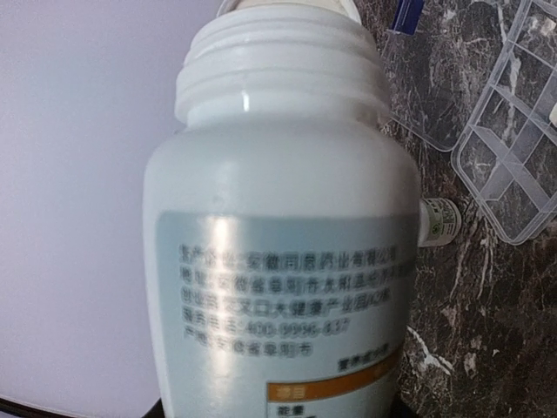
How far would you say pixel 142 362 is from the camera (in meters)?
0.531

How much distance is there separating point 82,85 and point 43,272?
0.368m

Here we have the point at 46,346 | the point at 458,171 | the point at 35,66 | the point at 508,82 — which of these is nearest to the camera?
the point at 508,82

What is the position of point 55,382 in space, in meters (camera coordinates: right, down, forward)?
(-0.526, 0.419, 0.508)

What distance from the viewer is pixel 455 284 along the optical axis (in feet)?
0.524

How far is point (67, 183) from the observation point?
455 mm

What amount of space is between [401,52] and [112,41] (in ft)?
1.582

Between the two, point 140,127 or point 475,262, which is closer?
point 475,262

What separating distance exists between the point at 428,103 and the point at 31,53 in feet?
2.170

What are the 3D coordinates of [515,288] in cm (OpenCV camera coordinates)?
(12.4, 4.0, 11.2)

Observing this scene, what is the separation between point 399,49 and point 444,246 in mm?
165

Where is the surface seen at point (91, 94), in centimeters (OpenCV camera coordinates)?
(-31.9, -20.5, 43.7)

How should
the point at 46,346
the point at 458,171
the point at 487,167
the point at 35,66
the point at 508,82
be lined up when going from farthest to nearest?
the point at 46,346, the point at 35,66, the point at 458,171, the point at 487,167, the point at 508,82

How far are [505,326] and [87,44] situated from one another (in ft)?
2.171

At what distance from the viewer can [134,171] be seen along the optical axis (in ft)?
1.552

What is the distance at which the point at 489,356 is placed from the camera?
122mm

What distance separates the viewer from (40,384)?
1.647 feet

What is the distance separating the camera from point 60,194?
0.455 m

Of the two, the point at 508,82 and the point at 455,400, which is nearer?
the point at 508,82

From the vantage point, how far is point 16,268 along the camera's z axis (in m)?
0.456

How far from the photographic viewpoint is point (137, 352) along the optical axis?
0.525 m

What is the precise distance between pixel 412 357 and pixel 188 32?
0.556 m

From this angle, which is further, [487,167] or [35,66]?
[35,66]
